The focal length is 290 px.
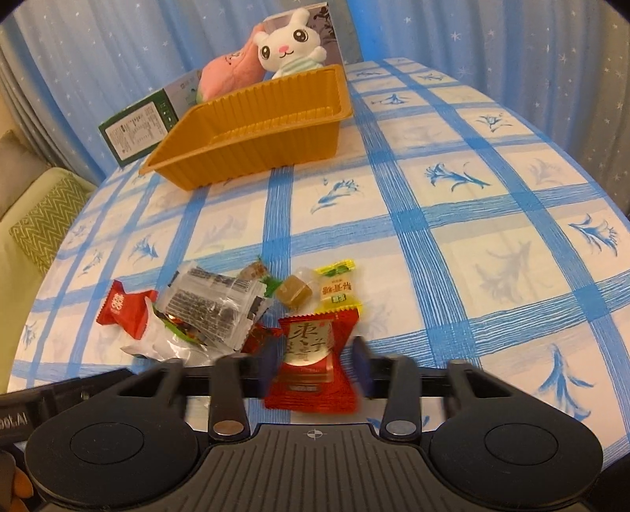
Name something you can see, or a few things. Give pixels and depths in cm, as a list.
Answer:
- red candy packet [310, 354]: 13.7 cm
- small yellow-wrapped sweet [338, 289]: 20.0 cm
- brown cube [293, 295]: 20.5 cm

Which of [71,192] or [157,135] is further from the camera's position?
[71,192]

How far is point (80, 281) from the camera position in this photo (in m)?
0.328

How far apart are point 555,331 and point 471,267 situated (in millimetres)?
80

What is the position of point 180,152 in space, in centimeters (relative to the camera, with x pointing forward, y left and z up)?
(39.3, 20.6, 18.4)

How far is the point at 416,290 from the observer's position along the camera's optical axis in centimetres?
19.7

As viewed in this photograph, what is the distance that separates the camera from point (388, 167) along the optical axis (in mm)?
296

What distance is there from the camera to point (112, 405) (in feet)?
0.180

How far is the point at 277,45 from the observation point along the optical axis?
1.389 feet

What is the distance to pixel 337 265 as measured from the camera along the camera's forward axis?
21.8 cm

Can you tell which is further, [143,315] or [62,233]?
[62,233]

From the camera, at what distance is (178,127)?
0.395 m

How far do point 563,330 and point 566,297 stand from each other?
1.08 inches

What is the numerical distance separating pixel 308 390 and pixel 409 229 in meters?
0.160

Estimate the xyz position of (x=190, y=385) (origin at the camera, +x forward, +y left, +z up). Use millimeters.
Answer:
(82, 39, -36)

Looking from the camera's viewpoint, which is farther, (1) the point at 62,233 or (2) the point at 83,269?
(1) the point at 62,233

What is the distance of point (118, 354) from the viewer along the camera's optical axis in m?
0.228

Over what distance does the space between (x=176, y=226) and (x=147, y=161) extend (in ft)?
0.362
